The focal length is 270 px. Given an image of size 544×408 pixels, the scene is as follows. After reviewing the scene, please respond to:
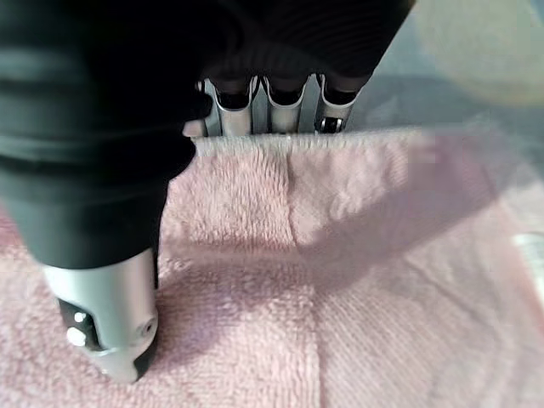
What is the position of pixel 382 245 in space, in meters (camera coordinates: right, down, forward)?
(0.063, 0.015, 0.135)

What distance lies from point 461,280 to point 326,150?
0.296 feet

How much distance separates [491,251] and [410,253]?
0.04 m

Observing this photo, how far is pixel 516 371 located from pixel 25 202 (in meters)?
0.21

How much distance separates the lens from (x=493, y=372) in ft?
0.42

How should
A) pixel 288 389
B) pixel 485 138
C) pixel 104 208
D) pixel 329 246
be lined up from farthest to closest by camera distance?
pixel 485 138, pixel 329 246, pixel 288 389, pixel 104 208

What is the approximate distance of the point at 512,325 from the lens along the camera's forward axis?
0.450 ft

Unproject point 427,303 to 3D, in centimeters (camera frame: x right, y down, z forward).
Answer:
(7.6, 3.9, 12.1)

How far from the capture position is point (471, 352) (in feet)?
0.38

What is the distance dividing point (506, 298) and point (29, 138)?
19.9 centimetres

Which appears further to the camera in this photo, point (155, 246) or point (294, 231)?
point (294, 231)

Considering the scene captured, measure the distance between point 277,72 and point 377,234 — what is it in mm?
92

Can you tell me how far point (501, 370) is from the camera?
131 mm

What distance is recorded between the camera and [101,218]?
6.1 centimetres

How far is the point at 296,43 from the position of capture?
0.07 meters

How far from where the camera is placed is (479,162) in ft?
0.55

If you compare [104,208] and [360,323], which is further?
[360,323]

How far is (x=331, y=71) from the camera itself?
9.0 centimetres

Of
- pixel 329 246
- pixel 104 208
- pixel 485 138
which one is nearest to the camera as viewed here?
pixel 104 208

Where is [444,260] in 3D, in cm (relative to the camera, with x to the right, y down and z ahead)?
(9.2, 2.2, 13.3)

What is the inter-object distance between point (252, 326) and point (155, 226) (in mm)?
59

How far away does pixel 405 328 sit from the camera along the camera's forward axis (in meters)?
0.11
